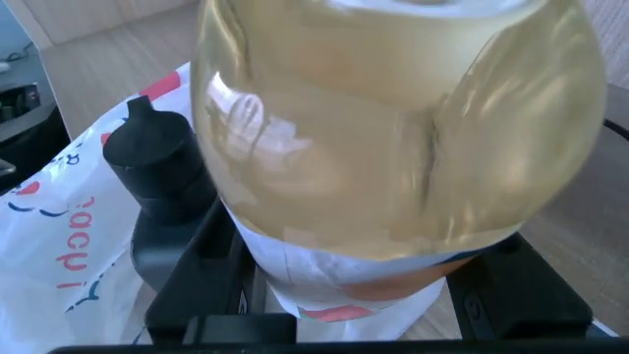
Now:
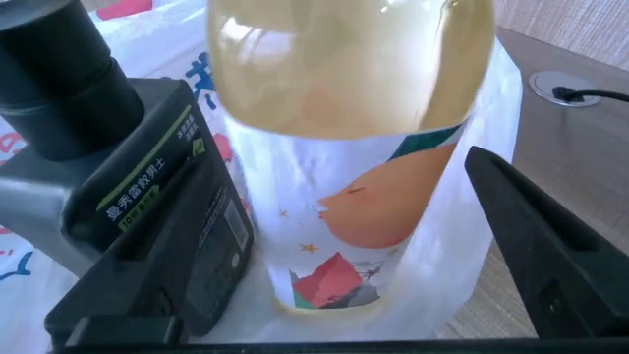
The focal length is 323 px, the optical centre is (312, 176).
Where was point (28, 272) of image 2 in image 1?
[97, 297]
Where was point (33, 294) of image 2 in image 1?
[103, 314]
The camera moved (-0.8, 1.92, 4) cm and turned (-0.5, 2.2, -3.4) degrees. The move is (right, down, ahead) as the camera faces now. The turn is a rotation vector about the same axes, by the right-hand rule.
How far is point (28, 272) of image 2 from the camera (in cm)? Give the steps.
In image 1: (97, 297)
Lens distortion: small
With the camera's turn undone = (97, 297) rotated by (0.5, -2.2, 3.4) degrees = (72, 283)
Parallax in x = 72 - 28 = 44 px
Pixels from centre = 72 - 312 = -240 px
Depth = (focal length · move right - pixels from centre · move ahead) / parallax = (323 · (-0.8) - (-240) · 4) / 44 = (-258.4 - (-960)) / 44 = 701.6 / 44 = 15.9 cm
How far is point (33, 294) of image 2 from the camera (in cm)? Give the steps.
In image 1: (103, 314)
Lens distortion: small
With the camera's turn undone = (103, 314) rotated by (0.5, -2.2, 3.4) degrees = (78, 301)
Parallax in x = 78 - 33 = 45 px
Pixels from centre = 78 - 312 = -234 px
Depth = (focal length · move right - pixels from centre · move ahead) / parallax = (323 · (-0.8) - (-234) · 4) / 45 = (-258.4 - (-936)) / 45 = 677.6 / 45 = 15.1 cm
